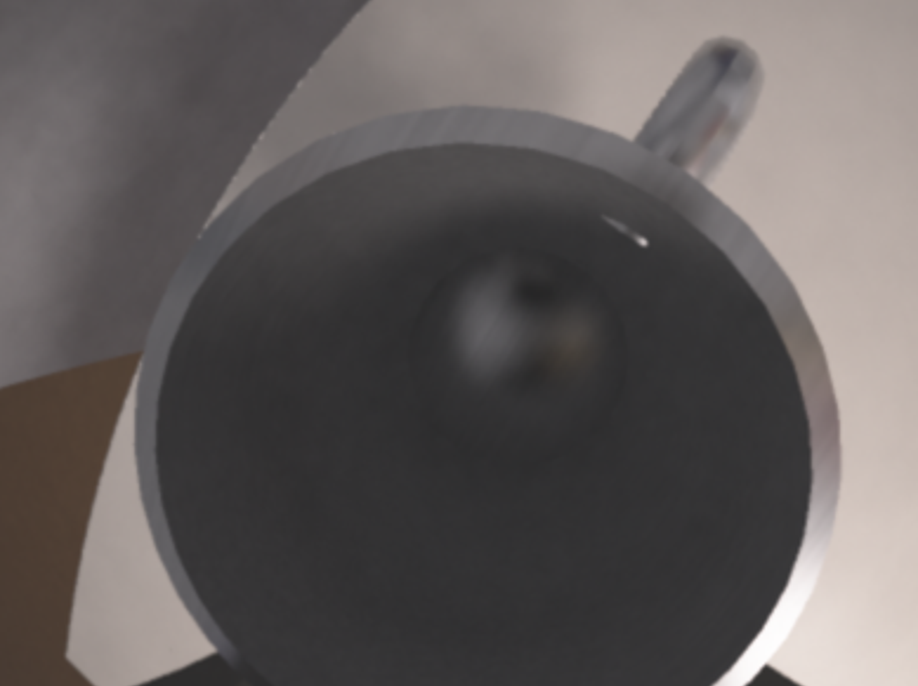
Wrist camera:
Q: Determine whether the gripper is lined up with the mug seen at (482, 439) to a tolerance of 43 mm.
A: yes
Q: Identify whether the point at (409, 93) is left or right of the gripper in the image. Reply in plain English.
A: Relative to the end effector, the point at (409, 93) falls on the left.
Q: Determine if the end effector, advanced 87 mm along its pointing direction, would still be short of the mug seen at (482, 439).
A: no
